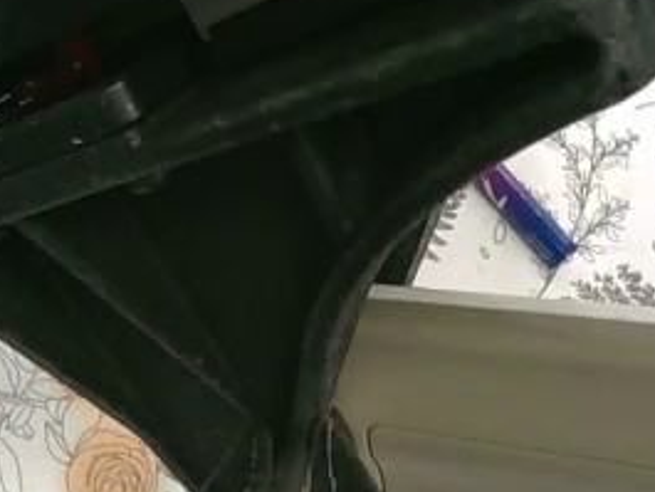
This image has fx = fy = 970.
<question>How much more remote from the camera is the spot at (502,330) than the spot at (216,485)?
1: 1 centimetre
2: 2 centimetres</question>
<answer>2: 2 centimetres</answer>
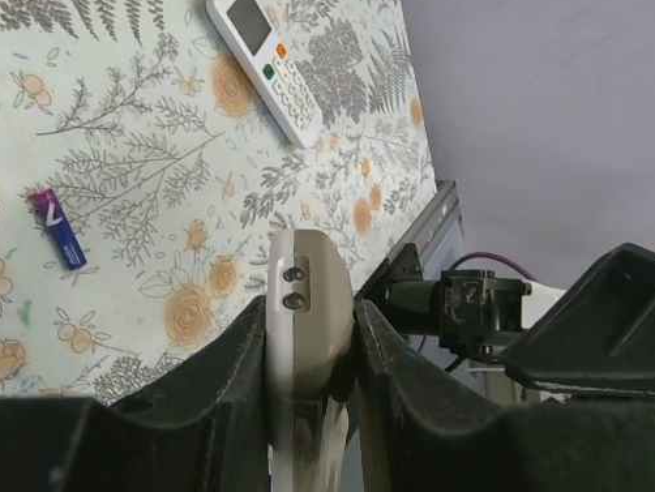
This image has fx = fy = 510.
<question>How much more remote from the camera is the spot at (440,128) than the spot at (221,56)?
1: 160 centimetres
2: 19 centimetres
3: 39 centimetres
4: 79 centimetres</question>
<answer>3: 39 centimetres</answer>
